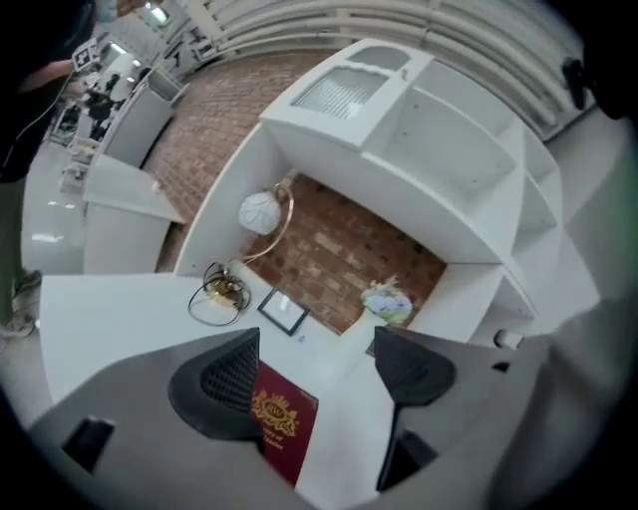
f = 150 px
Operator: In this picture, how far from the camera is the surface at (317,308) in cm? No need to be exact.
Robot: 59 centimeters
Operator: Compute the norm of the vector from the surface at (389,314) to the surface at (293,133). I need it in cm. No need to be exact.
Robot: 53 centimeters
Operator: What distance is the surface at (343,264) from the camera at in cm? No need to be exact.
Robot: 58 centimeters
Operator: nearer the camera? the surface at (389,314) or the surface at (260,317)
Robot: the surface at (389,314)
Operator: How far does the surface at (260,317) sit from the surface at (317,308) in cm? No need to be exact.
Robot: 22 centimeters
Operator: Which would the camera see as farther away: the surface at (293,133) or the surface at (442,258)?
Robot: the surface at (442,258)
